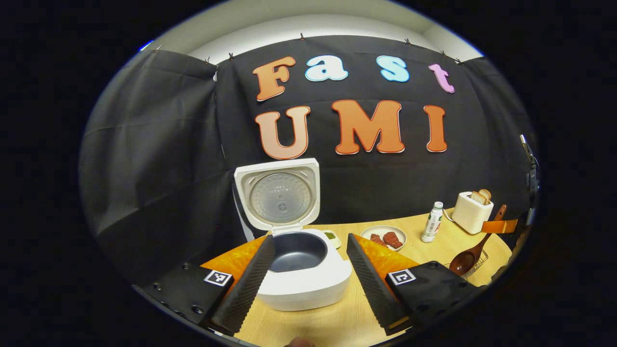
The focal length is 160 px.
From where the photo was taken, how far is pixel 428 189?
63.3 centimetres

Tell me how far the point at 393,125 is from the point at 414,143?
14.7 centimetres

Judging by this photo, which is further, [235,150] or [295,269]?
[235,150]

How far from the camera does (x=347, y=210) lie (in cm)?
79.9

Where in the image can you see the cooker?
(303, 270)

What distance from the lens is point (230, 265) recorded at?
8.0 centimetres

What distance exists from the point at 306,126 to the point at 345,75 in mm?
379

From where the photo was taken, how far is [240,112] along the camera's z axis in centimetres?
86.1

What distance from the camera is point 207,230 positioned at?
0.694 meters

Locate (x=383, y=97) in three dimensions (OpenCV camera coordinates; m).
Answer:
(0.363, -0.428, 0.585)

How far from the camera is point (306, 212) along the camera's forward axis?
491 millimetres

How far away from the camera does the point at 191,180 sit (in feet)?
2.112

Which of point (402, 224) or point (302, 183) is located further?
point (402, 224)

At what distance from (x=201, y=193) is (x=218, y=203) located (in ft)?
0.504

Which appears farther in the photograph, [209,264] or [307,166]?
[307,166]

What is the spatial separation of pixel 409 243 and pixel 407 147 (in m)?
0.500

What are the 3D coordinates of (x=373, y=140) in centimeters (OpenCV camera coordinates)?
(31.1, -19.3, 66.1)

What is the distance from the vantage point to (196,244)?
1.916 ft
